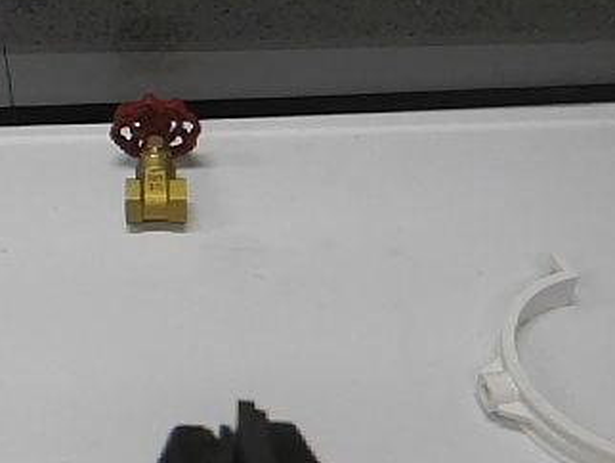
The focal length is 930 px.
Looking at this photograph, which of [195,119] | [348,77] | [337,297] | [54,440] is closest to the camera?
[54,440]

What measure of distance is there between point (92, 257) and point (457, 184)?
0.22m

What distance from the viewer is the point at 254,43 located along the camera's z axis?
572mm

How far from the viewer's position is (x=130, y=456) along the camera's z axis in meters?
0.40

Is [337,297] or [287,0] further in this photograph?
[287,0]

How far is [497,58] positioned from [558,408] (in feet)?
0.83

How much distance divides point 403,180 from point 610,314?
141 mm

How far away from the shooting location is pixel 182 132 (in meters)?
0.55

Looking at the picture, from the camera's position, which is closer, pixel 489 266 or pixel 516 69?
pixel 489 266

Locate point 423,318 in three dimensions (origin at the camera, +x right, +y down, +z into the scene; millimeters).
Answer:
(59, 44, 483)

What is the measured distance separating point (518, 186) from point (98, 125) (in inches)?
10.25

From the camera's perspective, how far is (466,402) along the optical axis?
1.451 ft

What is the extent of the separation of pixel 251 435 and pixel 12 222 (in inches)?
16.73

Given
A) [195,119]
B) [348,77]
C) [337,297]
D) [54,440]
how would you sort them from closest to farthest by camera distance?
[54,440]
[337,297]
[195,119]
[348,77]

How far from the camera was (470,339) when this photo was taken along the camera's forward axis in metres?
0.47

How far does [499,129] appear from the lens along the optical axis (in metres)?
0.61

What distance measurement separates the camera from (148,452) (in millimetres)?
404

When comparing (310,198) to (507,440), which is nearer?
(507,440)

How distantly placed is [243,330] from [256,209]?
0.10 meters

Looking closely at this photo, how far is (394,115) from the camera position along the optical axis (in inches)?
24.31

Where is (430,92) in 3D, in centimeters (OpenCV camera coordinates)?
(8.0, -9.0, 62.4)

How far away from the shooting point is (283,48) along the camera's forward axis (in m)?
0.58

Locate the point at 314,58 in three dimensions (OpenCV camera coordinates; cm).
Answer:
(0.4, -10.7, 59.0)
